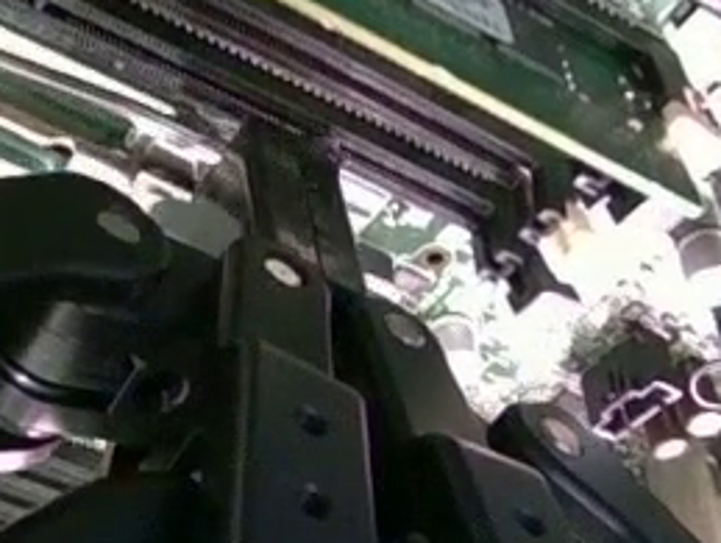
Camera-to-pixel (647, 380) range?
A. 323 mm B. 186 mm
B
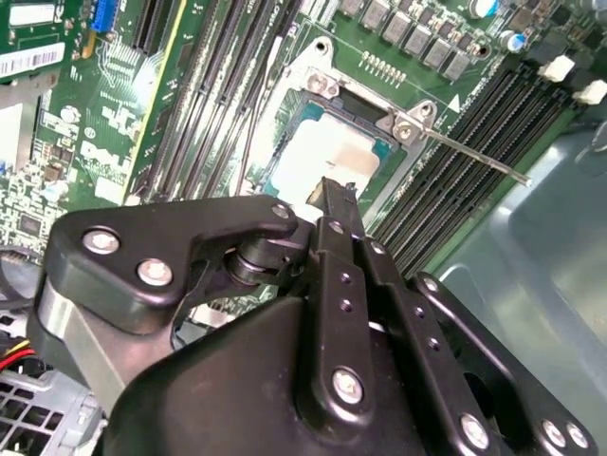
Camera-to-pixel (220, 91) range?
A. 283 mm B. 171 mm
B
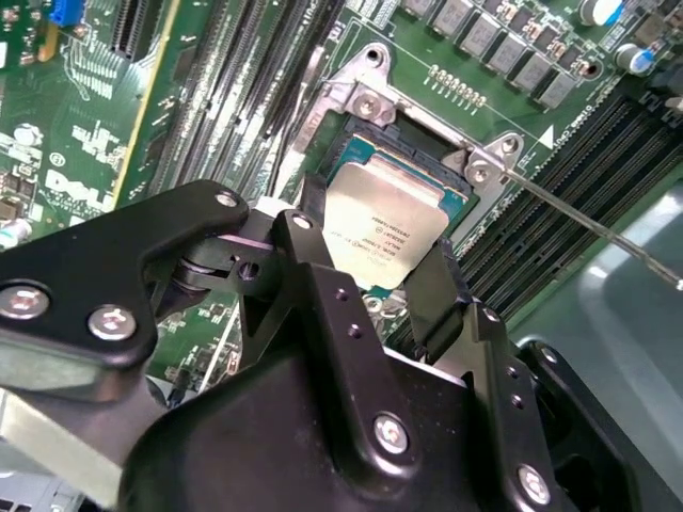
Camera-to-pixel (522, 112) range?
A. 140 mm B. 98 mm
A
